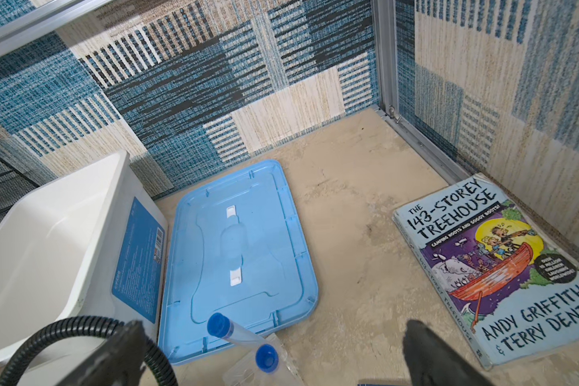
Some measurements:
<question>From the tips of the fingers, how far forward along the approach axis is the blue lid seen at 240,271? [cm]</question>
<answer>Roughly 27.1 centimetres ahead of the tips.</answer>
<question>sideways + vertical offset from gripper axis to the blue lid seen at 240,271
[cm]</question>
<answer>You'd move 5.2 centimetres left and 22.6 centimetres down.</answer>
